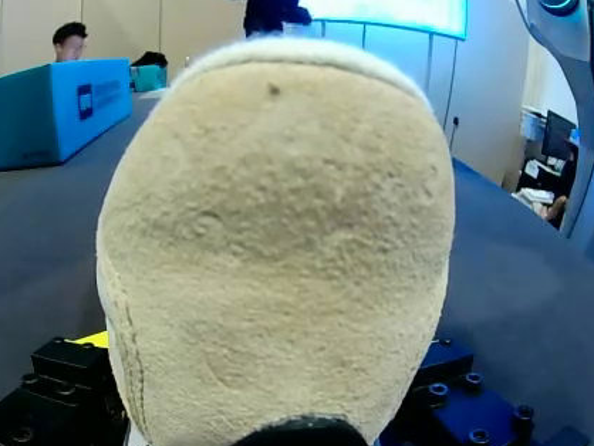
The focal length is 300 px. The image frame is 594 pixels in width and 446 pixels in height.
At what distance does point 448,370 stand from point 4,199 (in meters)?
0.394

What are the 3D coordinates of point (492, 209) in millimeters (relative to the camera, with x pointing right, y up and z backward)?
(245, 14, -317)

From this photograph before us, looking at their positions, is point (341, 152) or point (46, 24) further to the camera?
point (46, 24)

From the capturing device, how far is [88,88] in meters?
0.361

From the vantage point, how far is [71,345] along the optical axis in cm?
6.0

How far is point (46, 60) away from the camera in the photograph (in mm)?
1581

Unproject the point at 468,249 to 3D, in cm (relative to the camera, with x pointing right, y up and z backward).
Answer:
(15.0, -2.4, -23.1)

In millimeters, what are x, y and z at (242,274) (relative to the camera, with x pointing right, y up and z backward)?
(-9, -9, -49)

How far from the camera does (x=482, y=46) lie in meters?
1.862

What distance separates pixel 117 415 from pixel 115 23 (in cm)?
283.1

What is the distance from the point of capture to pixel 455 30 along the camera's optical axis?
1.197 m

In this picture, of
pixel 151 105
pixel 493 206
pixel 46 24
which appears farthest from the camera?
pixel 46 24

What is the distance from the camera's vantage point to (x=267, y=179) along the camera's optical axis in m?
0.047

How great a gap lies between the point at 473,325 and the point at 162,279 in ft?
0.589

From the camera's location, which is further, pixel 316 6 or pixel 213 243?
pixel 316 6

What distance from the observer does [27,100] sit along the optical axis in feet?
0.800

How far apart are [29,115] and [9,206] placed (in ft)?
0.473

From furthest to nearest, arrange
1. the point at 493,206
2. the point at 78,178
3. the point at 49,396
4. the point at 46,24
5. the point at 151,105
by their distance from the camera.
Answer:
1. the point at 46,24
2. the point at 151,105
3. the point at 493,206
4. the point at 78,178
5. the point at 49,396

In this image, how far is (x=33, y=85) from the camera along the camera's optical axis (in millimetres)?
237

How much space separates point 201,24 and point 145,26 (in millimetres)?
494

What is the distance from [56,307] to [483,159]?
117.03 inches

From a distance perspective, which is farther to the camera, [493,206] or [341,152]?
[493,206]

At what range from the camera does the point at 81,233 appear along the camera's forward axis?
0.622 ft
